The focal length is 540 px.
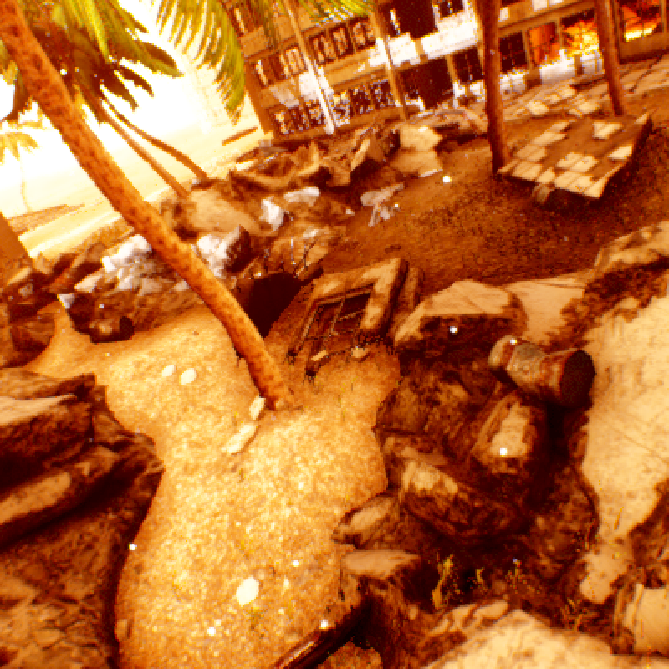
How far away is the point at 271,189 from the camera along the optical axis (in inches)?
610

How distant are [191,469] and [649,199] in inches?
364

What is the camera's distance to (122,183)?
4951 mm

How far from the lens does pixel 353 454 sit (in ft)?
22.0

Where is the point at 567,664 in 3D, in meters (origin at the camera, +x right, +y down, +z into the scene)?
(1.39, 1.96, 3.24)

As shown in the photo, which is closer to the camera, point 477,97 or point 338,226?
point 338,226

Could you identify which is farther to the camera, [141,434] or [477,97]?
[477,97]

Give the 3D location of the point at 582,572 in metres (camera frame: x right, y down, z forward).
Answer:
(1.87, 1.78, 4.05)

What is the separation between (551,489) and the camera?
4811 mm

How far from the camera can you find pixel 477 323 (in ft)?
20.7

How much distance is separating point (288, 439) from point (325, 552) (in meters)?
1.71

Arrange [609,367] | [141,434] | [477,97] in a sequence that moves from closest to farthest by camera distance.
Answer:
[609,367], [141,434], [477,97]

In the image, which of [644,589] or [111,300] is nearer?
[644,589]

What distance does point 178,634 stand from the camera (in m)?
5.59

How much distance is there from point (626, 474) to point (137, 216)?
4910 mm

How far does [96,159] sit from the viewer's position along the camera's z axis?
4.69m

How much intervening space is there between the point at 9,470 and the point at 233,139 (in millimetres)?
49436

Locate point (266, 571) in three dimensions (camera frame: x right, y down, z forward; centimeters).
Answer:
(-71, 249, 579)

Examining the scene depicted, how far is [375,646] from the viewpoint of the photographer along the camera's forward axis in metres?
4.71

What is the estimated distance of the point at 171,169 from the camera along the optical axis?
50.6m

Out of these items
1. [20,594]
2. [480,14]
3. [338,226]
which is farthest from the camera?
[480,14]

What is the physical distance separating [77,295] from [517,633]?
471 inches

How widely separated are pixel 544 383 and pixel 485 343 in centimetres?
154
